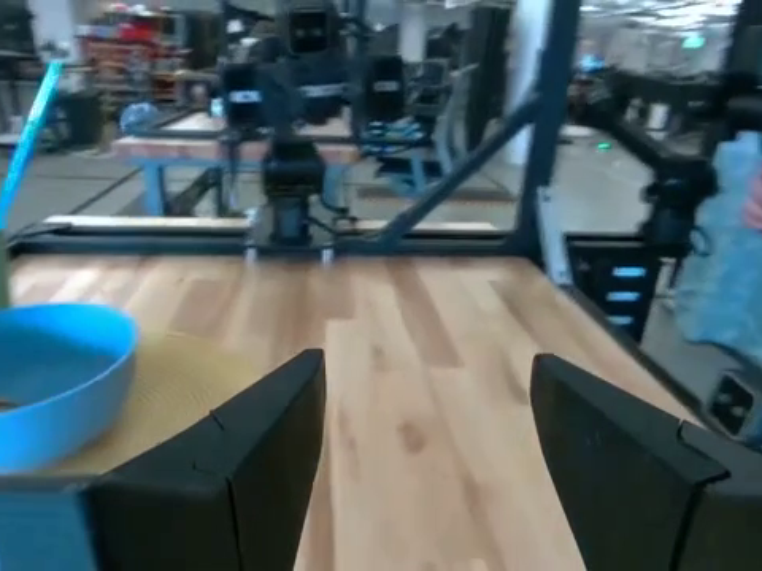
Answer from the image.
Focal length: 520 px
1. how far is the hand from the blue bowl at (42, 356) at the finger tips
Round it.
Around 44cm.
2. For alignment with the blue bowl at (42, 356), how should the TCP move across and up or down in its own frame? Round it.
Left 30cm and down 14cm.
